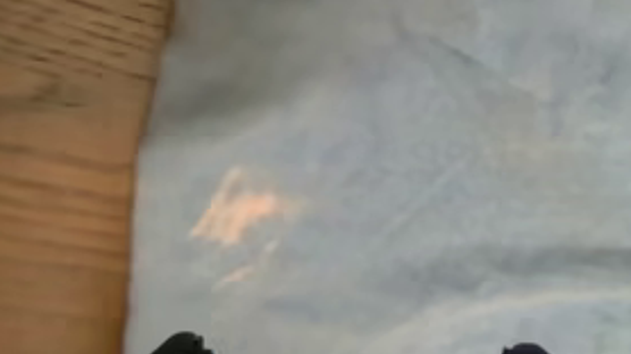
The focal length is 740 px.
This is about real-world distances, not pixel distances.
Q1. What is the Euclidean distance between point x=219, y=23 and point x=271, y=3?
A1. 0.012 metres

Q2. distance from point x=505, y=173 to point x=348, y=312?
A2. 0.066 metres

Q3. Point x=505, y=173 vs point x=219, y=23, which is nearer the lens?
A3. point x=219, y=23

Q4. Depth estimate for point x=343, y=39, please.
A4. 0.155 metres

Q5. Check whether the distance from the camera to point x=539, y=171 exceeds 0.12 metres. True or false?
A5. true

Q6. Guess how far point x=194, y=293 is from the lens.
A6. 0.210 metres

